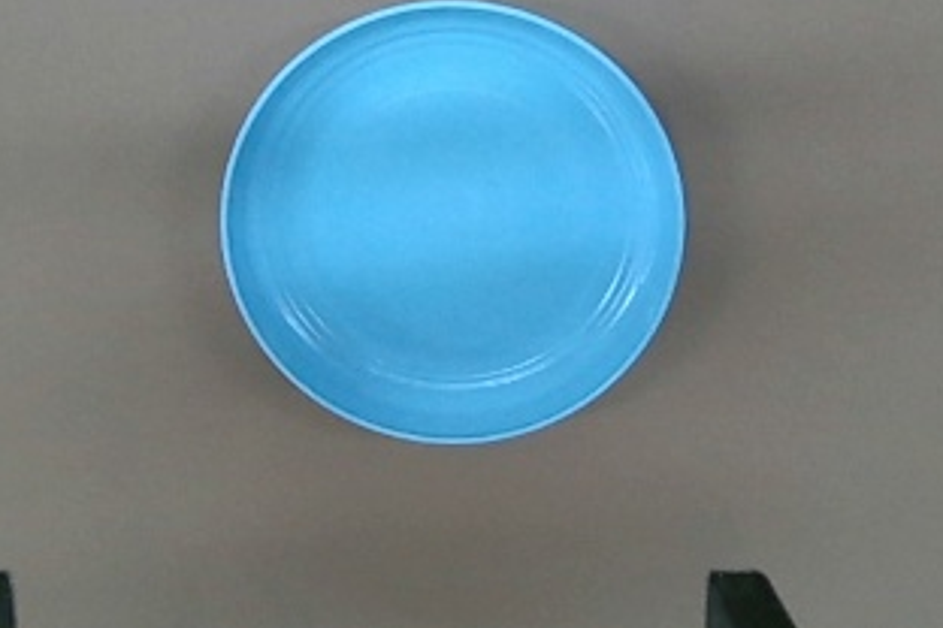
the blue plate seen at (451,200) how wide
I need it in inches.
7.7 inches.

